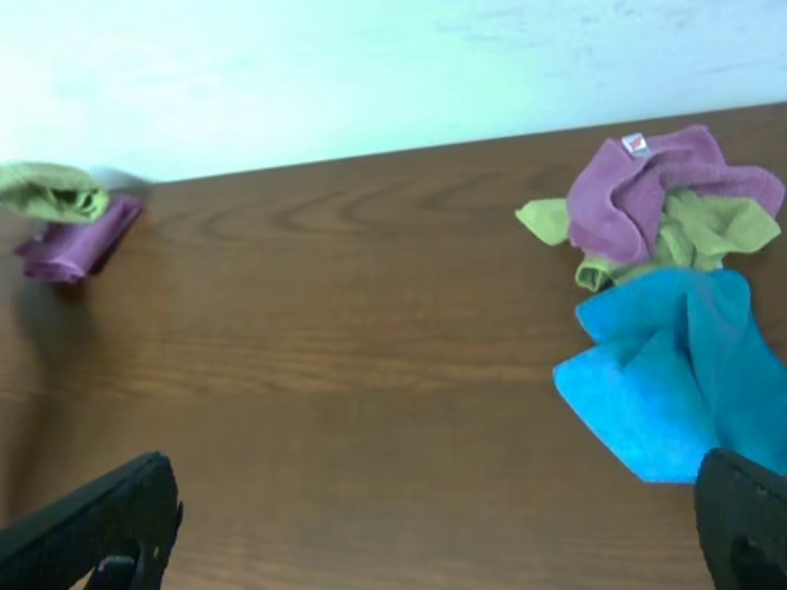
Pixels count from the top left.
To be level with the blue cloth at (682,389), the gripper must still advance 27 cm.
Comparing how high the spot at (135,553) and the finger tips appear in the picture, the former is lower.
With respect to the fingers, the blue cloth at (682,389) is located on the right.
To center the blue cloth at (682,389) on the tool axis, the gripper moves 19 cm to the right and 17 cm down.
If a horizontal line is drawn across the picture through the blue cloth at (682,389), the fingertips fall below it.
